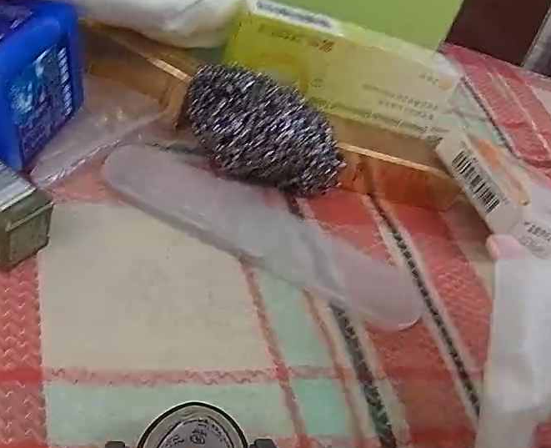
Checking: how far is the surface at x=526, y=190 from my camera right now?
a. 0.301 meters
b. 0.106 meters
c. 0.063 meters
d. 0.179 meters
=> a
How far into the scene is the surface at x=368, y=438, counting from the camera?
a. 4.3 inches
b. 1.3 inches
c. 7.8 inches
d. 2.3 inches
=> c
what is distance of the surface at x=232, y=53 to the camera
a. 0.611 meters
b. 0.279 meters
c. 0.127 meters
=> b
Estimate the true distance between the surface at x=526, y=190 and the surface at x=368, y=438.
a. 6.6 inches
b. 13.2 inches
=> a
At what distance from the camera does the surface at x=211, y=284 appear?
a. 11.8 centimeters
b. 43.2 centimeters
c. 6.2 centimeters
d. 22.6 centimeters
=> d
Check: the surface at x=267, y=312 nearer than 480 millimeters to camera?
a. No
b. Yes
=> b
